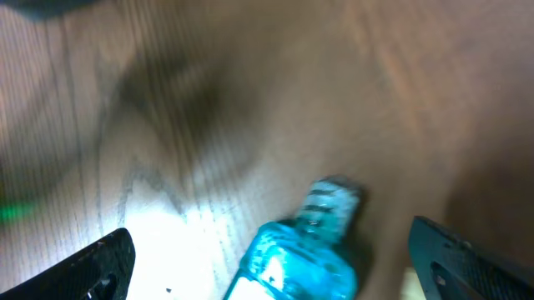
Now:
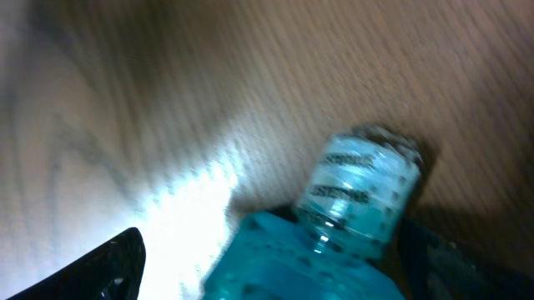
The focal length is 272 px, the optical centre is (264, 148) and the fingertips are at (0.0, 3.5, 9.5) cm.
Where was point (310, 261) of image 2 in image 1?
[302, 244]
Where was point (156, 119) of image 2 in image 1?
[205, 164]
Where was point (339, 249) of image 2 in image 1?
[316, 238]
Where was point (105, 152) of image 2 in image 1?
[167, 183]
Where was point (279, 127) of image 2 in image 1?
[284, 174]
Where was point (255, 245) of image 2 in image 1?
[274, 235]
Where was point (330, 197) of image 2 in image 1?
[313, 211]
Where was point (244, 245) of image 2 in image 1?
[268, 235]
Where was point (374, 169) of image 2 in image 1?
[335, 197]
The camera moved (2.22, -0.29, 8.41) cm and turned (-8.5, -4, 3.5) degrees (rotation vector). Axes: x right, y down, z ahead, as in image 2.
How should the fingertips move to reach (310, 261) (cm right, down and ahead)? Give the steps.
In image 1: (302, 244)
Lens distortion: small
Corrected for the turn = (302, 244) rotated by (8.5, 4, -3.5) degrees = (324, 199)
Parallax in y = 199 − 261 = -62 px
Pixels from centre = 199 − 148 = 51 px
Depth = (focal length × move down − pixels from centre × move ahead) ÷ parallax = (272 × (-0.29) − 51 × 8.41) ÷ (-62) = (-78.88 − 428.91) ÷ (-62) = -507.79 ÷ (-62) = 8.2 cm
Right of the camera = (x − centre x) × depth ÷ focal length = (310 − 264) × 8.2 ÷ 272 = 1.4 cm
Down from the camera = (y − centre y) × depth ÷ focal length = (261 − 148) × 8.2 ÷ 272 = 3.4 cm
Offset = (right, down, depth) − fingertips = (1.4, 3.4, 8.2) − (0.0, 3.5, 9.5) = (1.4, -0.1, -1.3) cm
If I closed now, would that point be between the fingertips? yes
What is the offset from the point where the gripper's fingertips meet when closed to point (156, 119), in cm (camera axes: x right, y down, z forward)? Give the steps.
In image 1: (205, 164)
Lens distortion: small
Corrected for the turn = (205, 164) rotated by (8.5, 4, -3.5) degrees = (224, 127)
Parallax in x = 224 − 156 = 68 px
Pixels from centre = 224 − 264 = -40 px
Depth = (focal length × move right − pixels from centre × move ahead) ÷ parallax = (272 × 2.22 − (-40) × 8.41) ÷ 68 = (603.84 − (-336.4)) ÷ 68 = 940.24 ÷ 68 = 13.8 cm
Right of the camera = (x − centre x) × depth ÷ focal length = (156 − 264) × 13.8 ÷ 272 = -5.5 cm
Down from the camera = (y − centre y) × depth ÷ focal length = (119 − 148) × 13.8 ÷ 272 = -1.5 cm
Offset = (right, down, depth) − fingertips = (-5.5, -1.5, 13.8) − (0.0, 3.5, 9.5) = (-5.5, -5.0, 4.3) cm
If I closed now, would that point be between the fingertips? no
